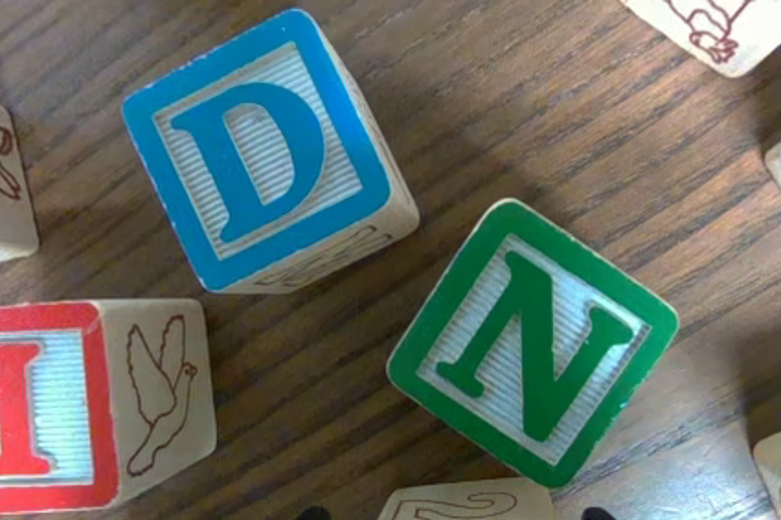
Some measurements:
How wide should I open the fingers to get around the green-lettered cube at x=537, y=340? (in centimetres) Leave out the unit.
2.9

From where this photo was taken, how far away is the green-lettered cube at x=537, y=340? (in centimetres) Leave out the unit.
7.9

